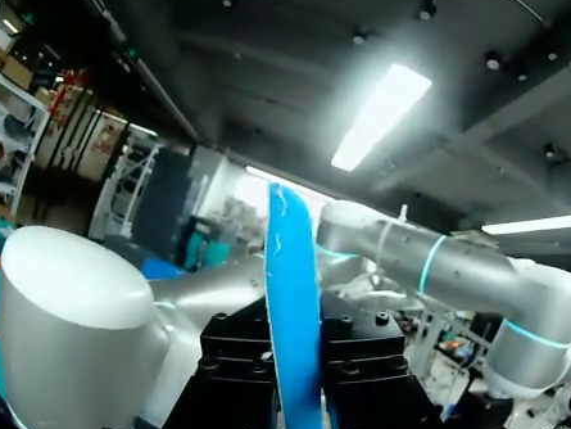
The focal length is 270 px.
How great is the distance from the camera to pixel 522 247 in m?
3.635

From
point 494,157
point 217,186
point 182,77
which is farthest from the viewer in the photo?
point 217,186

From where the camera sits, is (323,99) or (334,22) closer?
(334,22)

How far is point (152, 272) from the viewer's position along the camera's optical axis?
134.7cm

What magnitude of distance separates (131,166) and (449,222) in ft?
17.880

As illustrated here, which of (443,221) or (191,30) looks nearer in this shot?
(191,30)

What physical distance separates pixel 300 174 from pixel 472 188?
2.589 metres

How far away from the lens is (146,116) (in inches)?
152.35

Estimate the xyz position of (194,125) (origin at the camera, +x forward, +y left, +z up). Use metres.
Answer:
(3.887, 1.430, 1.357)

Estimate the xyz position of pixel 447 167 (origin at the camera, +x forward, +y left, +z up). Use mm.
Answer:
(2814, -1937, 540)

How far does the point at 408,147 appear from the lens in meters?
2.844

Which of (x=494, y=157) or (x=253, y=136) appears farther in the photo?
(x=253, y=136)

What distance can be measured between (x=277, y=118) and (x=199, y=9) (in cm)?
178.0

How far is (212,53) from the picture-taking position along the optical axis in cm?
258.8

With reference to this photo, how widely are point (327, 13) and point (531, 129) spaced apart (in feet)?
6.971

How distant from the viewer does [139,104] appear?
3.731 m

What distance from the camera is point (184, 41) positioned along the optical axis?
8.238 feet

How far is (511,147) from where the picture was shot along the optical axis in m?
1.992

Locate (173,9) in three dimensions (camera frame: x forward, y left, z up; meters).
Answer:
(2.042, 1.210, 2.080)

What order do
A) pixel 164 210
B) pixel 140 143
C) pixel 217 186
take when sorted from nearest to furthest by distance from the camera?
pixel 164 210, pixel 140 143, pixel 217 186

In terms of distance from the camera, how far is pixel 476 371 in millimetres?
1409

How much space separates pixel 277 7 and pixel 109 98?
315.2 cm

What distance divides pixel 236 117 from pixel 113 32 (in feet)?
7.403
